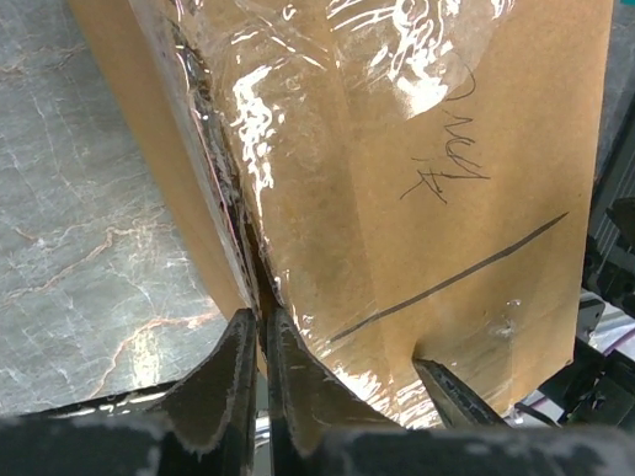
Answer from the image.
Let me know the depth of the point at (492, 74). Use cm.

Estimated at 13.6 cm.

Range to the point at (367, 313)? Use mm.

That's 156 mm.

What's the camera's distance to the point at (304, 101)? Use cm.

Around 11.4 cm.

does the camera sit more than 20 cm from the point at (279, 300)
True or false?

false

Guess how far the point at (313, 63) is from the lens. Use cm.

The camera is 11.1 cm from the point at (313, 63).

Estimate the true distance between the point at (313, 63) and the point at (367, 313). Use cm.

They're about 7.5 cm apart.

